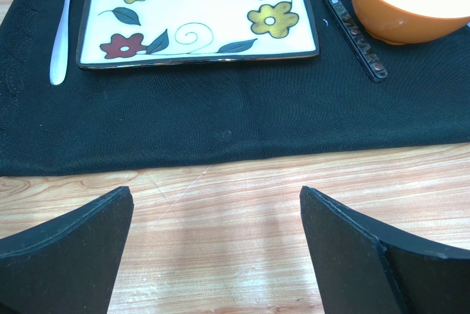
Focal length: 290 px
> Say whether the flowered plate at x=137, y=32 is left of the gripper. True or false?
true
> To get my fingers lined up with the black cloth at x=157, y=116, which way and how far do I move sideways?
It's 4.8 centimeters to the left.
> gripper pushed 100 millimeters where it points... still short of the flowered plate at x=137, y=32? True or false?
true
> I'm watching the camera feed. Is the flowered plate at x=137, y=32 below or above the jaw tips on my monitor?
The flowered plate at x=137, y=32 appears above the jaw tips in the photo.
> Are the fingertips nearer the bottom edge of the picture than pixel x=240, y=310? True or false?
False.
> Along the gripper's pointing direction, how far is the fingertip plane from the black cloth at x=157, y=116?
About 9.6 centimeters along the axis.
